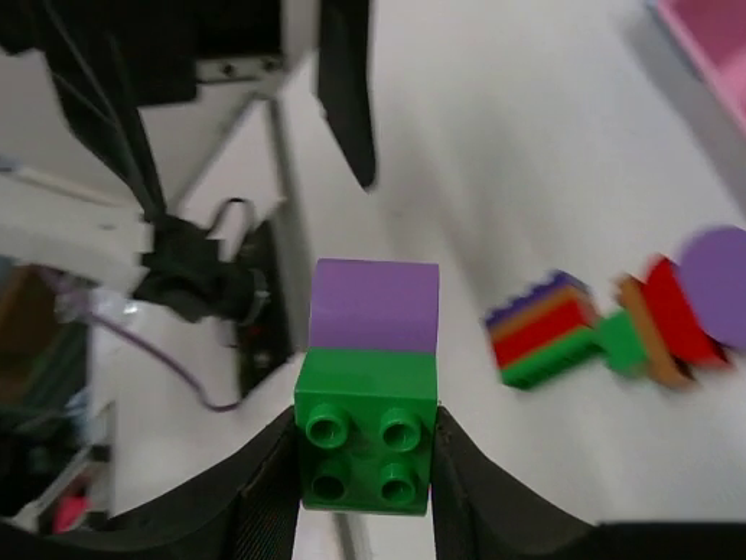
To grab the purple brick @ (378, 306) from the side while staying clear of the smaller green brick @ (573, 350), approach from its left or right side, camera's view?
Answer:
Left.
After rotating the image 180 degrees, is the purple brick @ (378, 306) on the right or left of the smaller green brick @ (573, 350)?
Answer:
Right.
